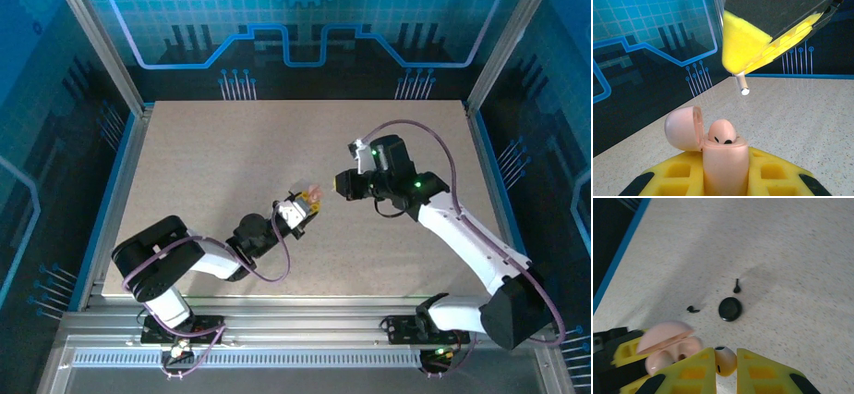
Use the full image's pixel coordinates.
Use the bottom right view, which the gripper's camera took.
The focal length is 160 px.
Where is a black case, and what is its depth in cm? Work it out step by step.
Position in the image: (729, 308)
Edges: (730, 297), (730, 321)
Size in pixels = 321 - 297 = 24 px
Physical size ≈ 4.7 cm
Depth = focal length × physical size / size in pixels = 160 × 4.7 / 24 = 31.3 cm
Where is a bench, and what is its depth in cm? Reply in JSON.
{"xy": [797, 259], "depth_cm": 29.6}
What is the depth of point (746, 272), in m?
0.337
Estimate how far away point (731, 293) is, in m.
0.339
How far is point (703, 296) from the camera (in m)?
0.371
